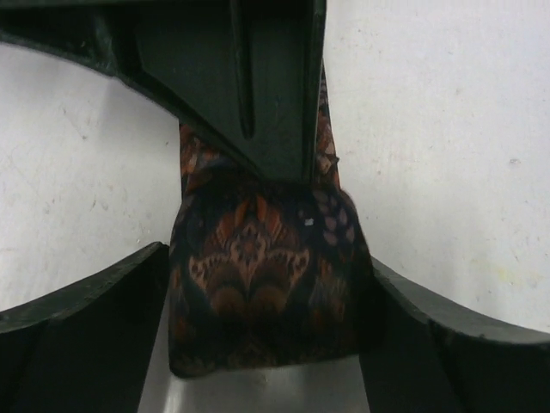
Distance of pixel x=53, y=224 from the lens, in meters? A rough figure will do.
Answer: Its depth is about 0.16 m.
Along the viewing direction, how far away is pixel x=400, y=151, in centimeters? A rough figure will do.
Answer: I'd estimate 17 cm.
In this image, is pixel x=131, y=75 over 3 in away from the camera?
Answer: yes
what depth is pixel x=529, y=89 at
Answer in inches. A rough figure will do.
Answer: That's 7 in.
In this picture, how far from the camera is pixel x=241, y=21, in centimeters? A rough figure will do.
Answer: Its depth is about 10 cm.
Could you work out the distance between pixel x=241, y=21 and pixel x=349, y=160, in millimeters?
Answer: approx 86 mm
